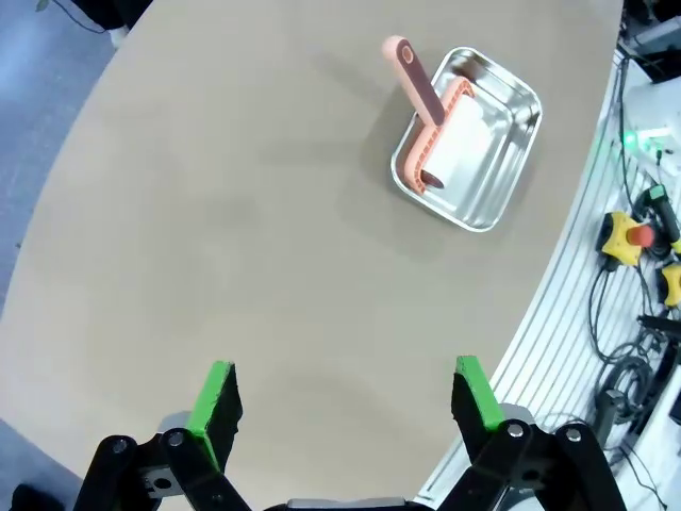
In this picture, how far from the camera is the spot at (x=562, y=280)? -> 0.604 m
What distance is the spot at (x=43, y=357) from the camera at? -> 0.373 m
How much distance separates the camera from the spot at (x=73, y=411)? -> 0.381 m
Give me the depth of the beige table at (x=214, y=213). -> 0.391 m
